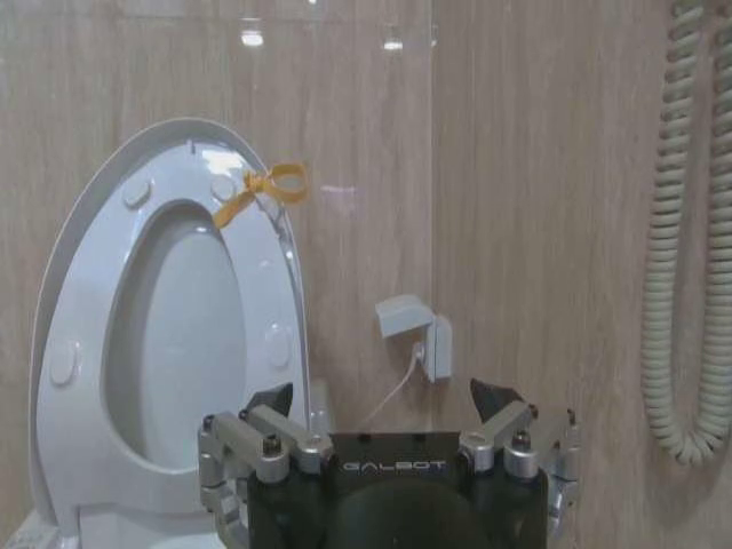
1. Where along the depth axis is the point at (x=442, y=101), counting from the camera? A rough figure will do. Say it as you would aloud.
Eighty centimetres
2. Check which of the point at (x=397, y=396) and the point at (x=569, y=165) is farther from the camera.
The point at (x=397, y=396)
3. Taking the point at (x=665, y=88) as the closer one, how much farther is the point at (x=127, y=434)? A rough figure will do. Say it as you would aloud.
Twenty-seven centimetres
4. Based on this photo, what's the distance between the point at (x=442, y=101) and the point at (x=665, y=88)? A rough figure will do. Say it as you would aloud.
Fifty-seven centimetres
